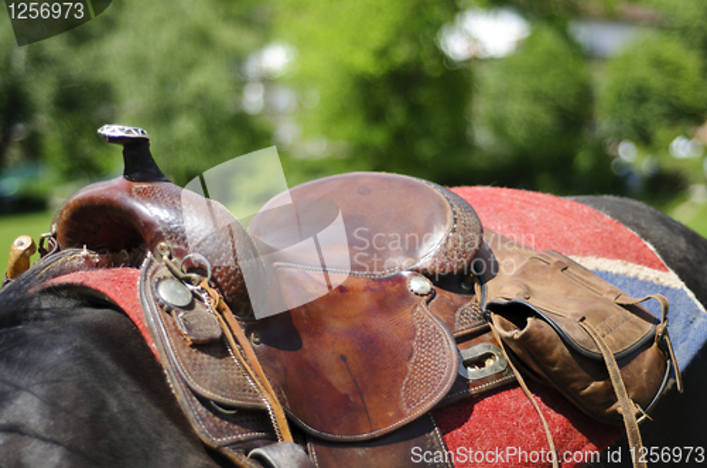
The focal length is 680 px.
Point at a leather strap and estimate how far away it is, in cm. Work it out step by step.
Position in the image: (249, 361)
Endpoints: (207, 282), (290, 441)
Size in the image = √((290 - 207)² + (441 - 282)²) = 179 px
Real size ≈ 20.5 cm
Distance from the camera = focal length · real size / size in the image = 680 · 20.5 / 179 = 77.9 cm
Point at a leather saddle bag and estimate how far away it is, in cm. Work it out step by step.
Position in the image: (577, 332)
Endpoints: (481, 253), (656, 398)
Size in the image = √((656 - 481)² + (398 - 253)²) = 227 px
Real size ≈ 30.3 cm
Distance from the camera = focal length · real size / size in the image = 680 · 30.3 / 227 = 90.8 cm
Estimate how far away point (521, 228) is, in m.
1.178
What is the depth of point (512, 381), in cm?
90.6
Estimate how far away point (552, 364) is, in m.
0.863
